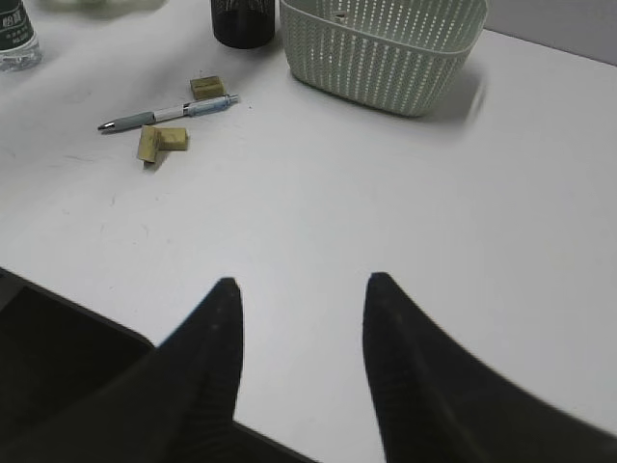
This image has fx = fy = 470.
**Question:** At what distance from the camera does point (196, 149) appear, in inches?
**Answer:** 18.4

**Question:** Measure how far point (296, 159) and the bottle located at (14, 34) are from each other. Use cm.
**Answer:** 32.2

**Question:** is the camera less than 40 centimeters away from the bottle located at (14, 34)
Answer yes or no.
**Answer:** No.

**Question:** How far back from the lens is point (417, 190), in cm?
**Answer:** 45.5

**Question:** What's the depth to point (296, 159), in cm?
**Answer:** 47.0

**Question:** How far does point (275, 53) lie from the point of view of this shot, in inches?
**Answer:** 22.7

